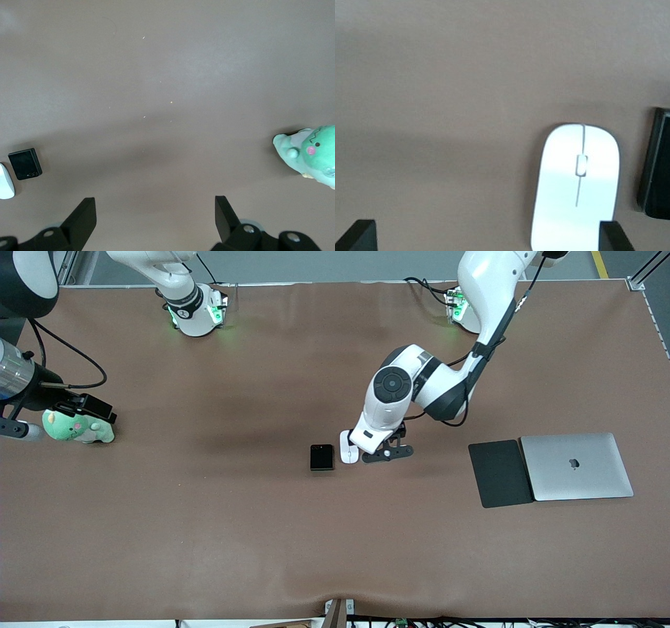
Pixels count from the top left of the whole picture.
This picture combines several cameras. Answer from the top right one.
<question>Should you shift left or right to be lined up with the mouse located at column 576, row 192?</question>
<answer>For the mouse located at column 576, row 192, it's right.</answer>
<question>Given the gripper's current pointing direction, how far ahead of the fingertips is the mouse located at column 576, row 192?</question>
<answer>About 10.4 cm, forward only.</answer>
